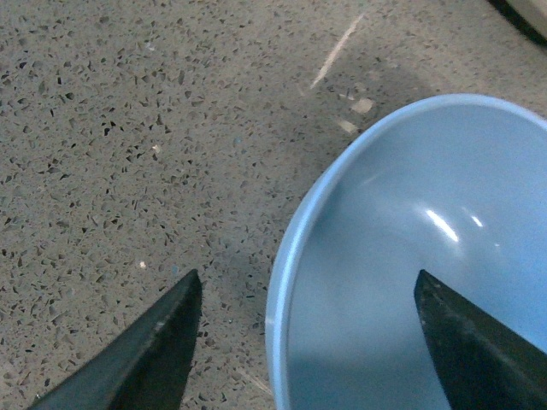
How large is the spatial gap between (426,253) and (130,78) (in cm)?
13.9

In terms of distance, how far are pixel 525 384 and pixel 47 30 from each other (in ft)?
0.538

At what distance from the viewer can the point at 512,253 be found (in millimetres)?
144

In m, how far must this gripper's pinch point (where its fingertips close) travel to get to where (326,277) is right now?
0.032

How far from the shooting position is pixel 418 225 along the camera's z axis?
147mm

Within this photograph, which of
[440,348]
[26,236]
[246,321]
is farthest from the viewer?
[246,321]

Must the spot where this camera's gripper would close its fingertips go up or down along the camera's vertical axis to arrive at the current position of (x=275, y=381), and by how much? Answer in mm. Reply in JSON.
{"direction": "down", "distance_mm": 21}

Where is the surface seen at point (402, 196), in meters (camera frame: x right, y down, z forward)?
(0.054, -0.006, 0.142)

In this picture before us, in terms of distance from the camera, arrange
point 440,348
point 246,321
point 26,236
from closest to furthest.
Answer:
1. point 440,348
2. point 26,236
3. point 246,321

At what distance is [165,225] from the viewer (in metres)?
0.122

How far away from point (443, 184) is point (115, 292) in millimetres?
133

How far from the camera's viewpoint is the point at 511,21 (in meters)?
0.185

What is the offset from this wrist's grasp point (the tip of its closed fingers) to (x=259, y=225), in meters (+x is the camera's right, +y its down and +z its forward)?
(-0.014, -0.016, 0.031)

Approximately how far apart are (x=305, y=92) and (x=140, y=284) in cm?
9.9

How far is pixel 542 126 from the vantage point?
0.357 ft

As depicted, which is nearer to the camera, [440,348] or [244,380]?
[440,348]

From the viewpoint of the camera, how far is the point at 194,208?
126 millimetres

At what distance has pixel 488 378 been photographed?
67mm

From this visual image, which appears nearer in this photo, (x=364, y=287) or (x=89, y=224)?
(x=89, y=224)

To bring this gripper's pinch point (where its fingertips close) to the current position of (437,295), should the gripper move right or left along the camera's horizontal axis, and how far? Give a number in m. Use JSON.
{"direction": "right", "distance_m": 0.033}

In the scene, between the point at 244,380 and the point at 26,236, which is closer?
the point at 26,236

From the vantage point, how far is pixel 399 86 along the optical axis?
0.521ft

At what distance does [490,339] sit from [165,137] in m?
0.114

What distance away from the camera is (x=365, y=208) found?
0.452ft

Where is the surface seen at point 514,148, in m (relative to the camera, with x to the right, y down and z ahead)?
(0.087, -0.022, 0.122)

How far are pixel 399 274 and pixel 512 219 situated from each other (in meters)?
0.052

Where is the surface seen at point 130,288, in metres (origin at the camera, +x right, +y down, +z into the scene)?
(-0.049, 0.027, 0.116)
